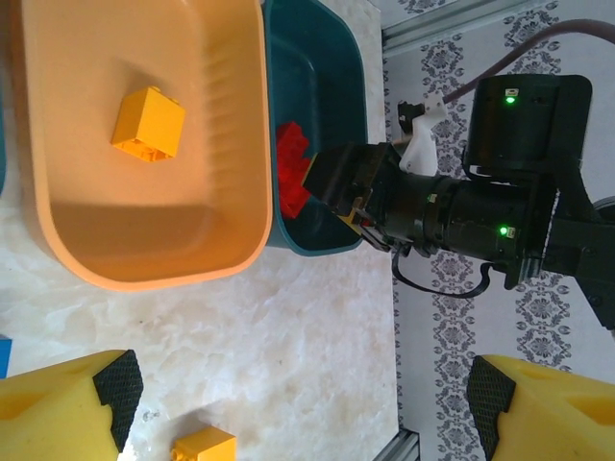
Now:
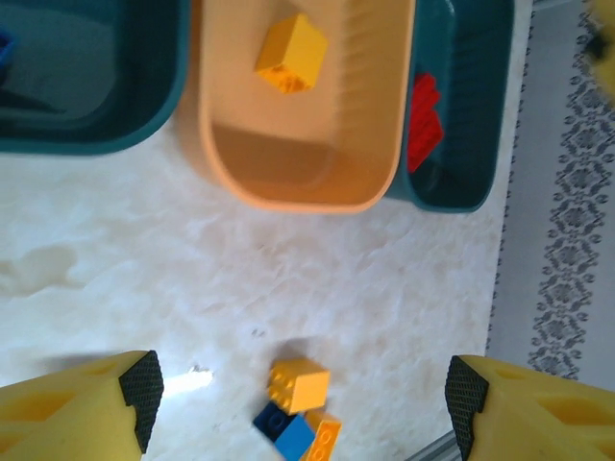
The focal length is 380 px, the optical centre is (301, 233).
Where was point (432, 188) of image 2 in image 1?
[318, 229]
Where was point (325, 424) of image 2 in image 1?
out of view
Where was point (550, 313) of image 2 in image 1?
[444, 322]
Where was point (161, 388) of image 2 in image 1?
on the gripper
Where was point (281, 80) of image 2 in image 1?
[142, 150]
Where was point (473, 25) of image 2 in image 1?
[329, 77]
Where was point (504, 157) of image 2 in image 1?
hidden
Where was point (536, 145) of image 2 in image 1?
hidden
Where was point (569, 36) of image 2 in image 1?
[417, 79]
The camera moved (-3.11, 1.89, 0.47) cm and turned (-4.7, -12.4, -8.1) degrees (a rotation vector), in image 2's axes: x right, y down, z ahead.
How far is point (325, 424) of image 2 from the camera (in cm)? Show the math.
Match in image 1: out of view, so can't triangulate
Estimated depth ≈ 34.9 cm
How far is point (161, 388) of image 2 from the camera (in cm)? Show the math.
Match in image 1: it moves with the camera, so can't triangulate
Estimated depth ≈ 9.7 cm
